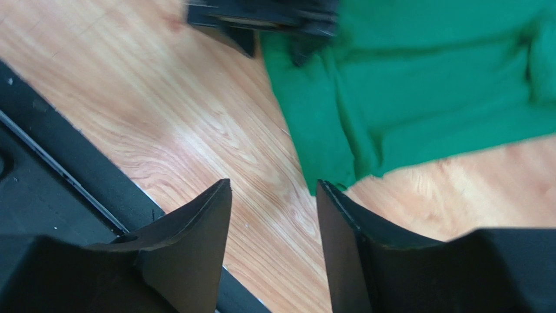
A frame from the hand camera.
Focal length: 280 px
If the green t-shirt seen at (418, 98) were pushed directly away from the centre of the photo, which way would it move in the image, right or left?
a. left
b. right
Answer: b.
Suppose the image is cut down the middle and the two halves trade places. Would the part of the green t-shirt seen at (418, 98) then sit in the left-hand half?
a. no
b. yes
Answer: b.
